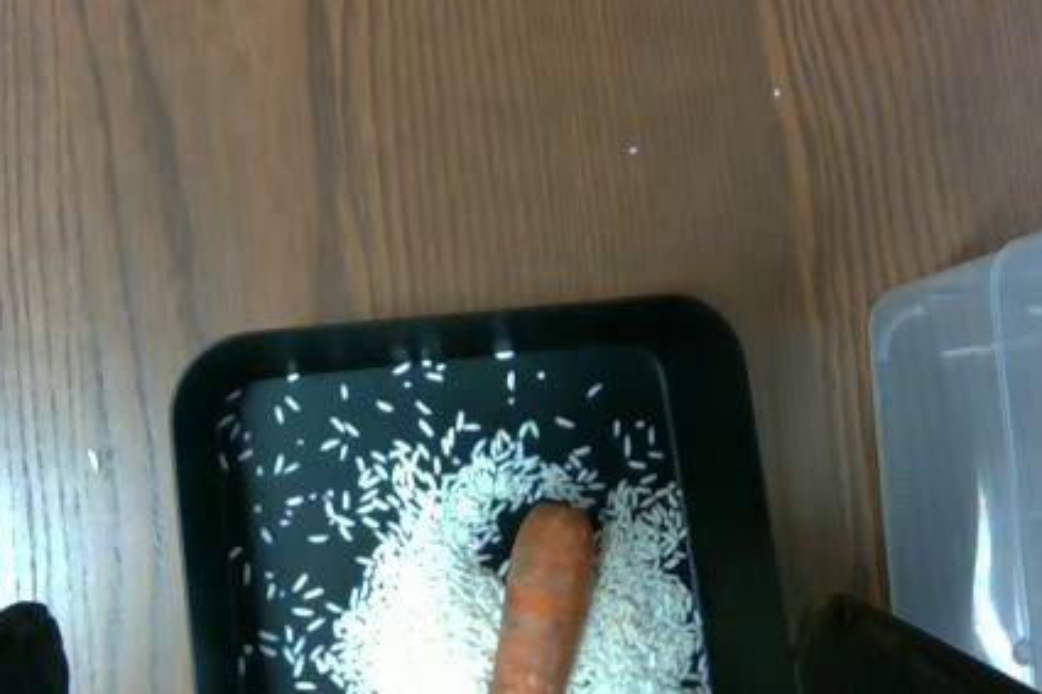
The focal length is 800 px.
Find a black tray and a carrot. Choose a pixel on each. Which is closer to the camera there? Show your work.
Black tray: at (658, 347), depth ≈ 29.8 cm
Carrot: at (555, 543), depth ≈ 26.4 cm
Comparison: 26.4 < 29.8
Closer to the camera: carrot
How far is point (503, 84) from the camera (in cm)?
31.1
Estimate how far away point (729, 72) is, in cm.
33.0
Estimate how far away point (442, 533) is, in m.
0.281
